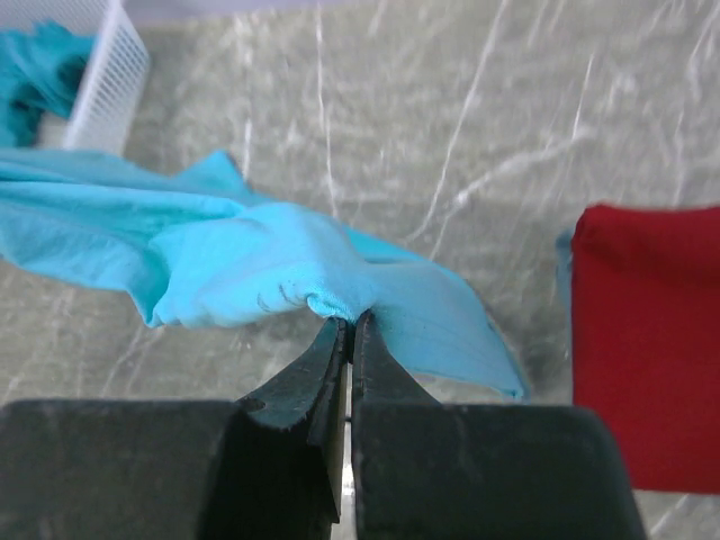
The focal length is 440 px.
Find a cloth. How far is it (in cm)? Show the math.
Pixel: (646, 267)
Endpoints: (645, 212), (645, 488)
Size in pixels = 488 - 212 = 276 px
Actual size ≈ 20.1 cm
Depth = focal length * actual size / size in pixels = 440 * 20.1 / 276 = 32.0 cm
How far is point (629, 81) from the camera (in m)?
0.454
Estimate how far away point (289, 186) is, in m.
0.525
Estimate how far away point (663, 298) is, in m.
0.330
